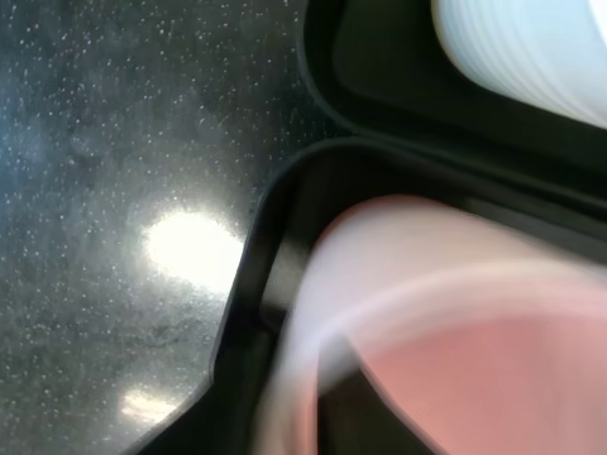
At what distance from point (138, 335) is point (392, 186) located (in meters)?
0.11

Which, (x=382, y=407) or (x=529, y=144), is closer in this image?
(x=382, y=407)

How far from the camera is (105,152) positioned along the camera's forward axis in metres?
0.13

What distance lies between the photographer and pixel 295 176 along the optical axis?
13.1 centimetres

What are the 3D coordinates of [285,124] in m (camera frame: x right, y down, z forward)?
(-0.006, -0.033, 0.129)

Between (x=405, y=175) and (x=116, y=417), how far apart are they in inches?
5.79

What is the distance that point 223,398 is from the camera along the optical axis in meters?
0.07

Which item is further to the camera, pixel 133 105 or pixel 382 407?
pixel 133 105

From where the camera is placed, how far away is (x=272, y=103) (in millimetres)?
128

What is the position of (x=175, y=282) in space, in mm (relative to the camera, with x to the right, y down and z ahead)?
(-47, 20, 145)

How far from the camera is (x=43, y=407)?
0.16 meters

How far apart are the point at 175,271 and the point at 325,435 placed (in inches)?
3.80

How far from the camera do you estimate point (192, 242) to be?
141mm

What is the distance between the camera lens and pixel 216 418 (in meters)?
0.06

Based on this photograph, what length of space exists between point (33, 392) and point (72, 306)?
46 millimetres

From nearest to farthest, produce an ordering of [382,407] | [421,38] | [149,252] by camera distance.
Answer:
[382,407]
[421,38]
[149,252]

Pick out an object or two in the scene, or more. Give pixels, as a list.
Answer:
- pink cup (469, 341)
- white cup (544, 57)

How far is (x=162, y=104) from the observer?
127 millimetres
